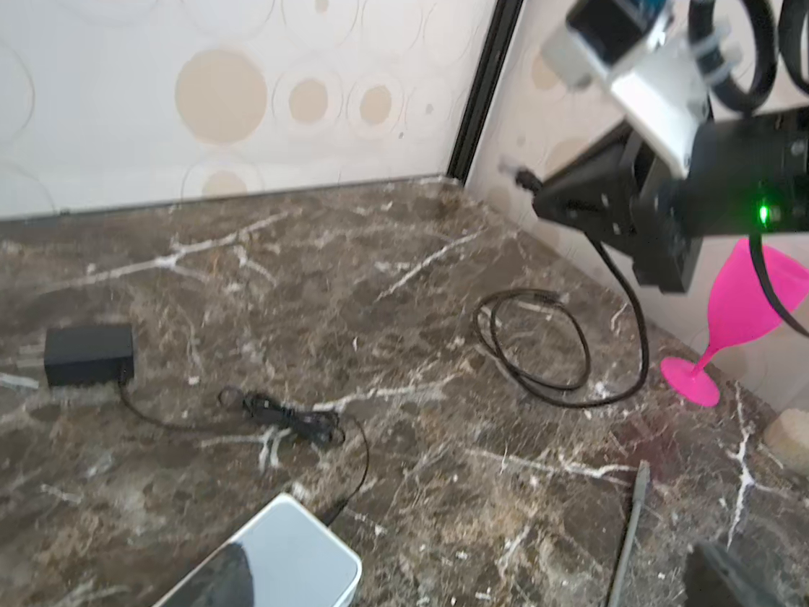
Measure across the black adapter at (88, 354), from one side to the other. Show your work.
Actual size ≈ 3.9 cm
Opposite edges: (87, 325), (90, 384)
Apparent size = √((90 − 87)² + (384 − 325)²) = 59 px
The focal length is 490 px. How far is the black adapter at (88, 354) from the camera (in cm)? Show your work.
Depth = focal length × actual size / apparent size = 490 × 3.9 / 59 = 32.4 cm
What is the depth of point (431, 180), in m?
0.82
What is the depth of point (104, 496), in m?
0.29
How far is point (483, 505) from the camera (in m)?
0.36
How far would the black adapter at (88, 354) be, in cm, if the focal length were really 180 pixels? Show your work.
Depth = focal length × actual size / apparent size = 180 × 3.9 / 59 = 11.9 cm
